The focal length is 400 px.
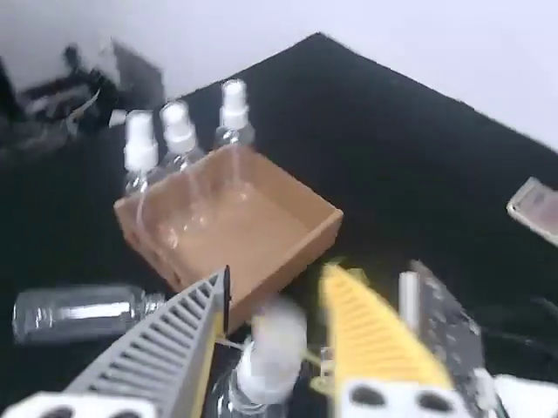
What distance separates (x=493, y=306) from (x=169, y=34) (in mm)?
994

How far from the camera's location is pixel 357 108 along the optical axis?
56.7cm

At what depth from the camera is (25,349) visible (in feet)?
1.075

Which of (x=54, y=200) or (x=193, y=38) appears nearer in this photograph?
(x=54, y=200)

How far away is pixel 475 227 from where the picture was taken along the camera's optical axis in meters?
0.443

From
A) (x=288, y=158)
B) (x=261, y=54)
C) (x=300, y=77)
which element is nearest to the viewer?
(x=288, y=158)

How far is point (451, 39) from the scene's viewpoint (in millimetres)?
566

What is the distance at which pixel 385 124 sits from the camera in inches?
21.60

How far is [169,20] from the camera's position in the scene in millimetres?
1025

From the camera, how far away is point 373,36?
2.123 feet

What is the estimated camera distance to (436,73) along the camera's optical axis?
0.608 m

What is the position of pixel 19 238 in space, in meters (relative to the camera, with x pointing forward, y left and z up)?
(0.398, 0.248, -0.033)

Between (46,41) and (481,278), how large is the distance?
1798 mm

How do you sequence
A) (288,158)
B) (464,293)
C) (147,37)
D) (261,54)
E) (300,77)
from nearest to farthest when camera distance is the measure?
(464,293)
(288,158)
(300,77)
(261,54)
(147,37)

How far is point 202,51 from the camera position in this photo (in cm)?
99.6

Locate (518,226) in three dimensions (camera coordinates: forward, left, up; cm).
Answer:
(44.8, -28.1, -2.5)

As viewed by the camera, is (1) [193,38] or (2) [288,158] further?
(1) [193,38]

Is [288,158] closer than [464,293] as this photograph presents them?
No

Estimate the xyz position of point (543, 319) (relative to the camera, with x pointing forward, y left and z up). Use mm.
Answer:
(377, -262, -109)

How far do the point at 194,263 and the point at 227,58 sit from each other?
68.5 centimetres

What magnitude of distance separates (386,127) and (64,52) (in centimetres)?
151.8

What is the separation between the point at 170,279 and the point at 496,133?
0.474 meters

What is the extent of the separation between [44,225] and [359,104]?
43.1cm
